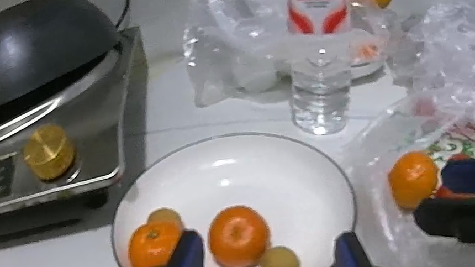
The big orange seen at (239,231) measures 3.8 cm across.
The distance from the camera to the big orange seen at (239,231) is 20.6 cm.
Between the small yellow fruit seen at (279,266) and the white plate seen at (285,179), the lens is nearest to the small yellow fruit.
